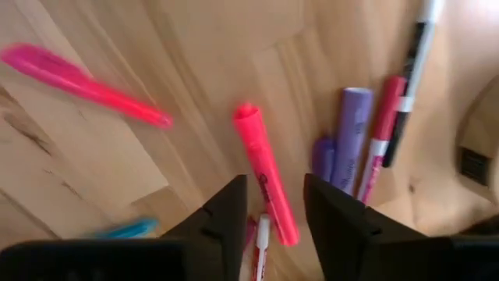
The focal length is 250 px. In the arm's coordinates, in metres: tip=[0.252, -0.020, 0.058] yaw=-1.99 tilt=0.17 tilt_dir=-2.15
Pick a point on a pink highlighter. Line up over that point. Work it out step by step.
Pink highlighter: pixel (265, 172)
Where the gripper would land: (253, 135)
Gap right in the image ≈ 0.008 m
Gap up in the image ≈ -0.028 m
Image right, in the arm's axes = (cos(yaw), sin(yaw)) = (cos(-1.99), sin(-1.99)) = (-0.407, -0.913)
Image up, in the arm's axes = (-sin(yaw), cos(yaw)) = (0.913, -0.407)
Move = gap right × image right + gap up × image up = 0.008 × (-0.407, -0.913) + (-0.028) × (0.913, -0.407) = (-0.029, 0.004) m
Target = tip + move = (0.252, -0.020) + (-0.029, 0.004) = (0.223, -0.016) m
Length of the move = √((-0.029)² + 0.004²) = 0.029 m
Lined up before the move (within 0.02 m)? 0.029 ≥ 0.02, so no
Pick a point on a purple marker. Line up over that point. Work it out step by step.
Purple marker: pixel (352, 133)
Where the gripper would land: (253, 135)
Gap right in the image ≈ 0.069 m
Gap up in the image ≈ -0.002 m
Image right, in the arm's axes = (cos(yaw), sin(yaw)) = (cos(-1.99), sin(-1.99)) = (-0.407, -0.913)
Image up, in the arm's axes = (-sin(yaw), cos(yaw)) = (0.913, -0.407)
Move = gap right × image right + gap up × image up = 0.069 × (-0.407, -0.913) + (-0.002) × (0.913, -0.407) = (-0.030, -0.062) m
Target = tip + move = (0.252, -0.020) + (-0.030, -0.062) = (0.222, -0.082) m
Length of the move = √((-0.030)² + (-0.062)²) = 0.069 m
Lined up before the move (within 0.02 m)? 0.069 ≥ 0.02, so no
